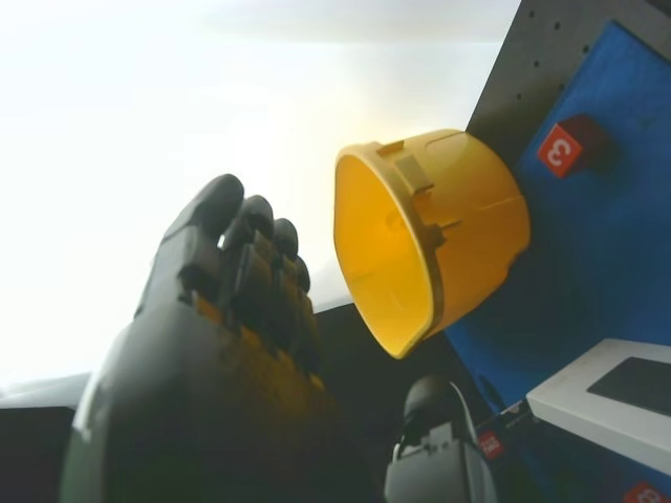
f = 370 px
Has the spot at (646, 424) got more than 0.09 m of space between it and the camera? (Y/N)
Y
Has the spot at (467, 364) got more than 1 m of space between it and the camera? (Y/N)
N
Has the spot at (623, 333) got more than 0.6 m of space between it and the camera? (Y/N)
N
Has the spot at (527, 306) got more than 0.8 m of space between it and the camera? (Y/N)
N
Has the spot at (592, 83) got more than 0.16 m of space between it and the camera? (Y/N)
Y
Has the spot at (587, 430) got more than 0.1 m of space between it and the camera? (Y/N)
Y
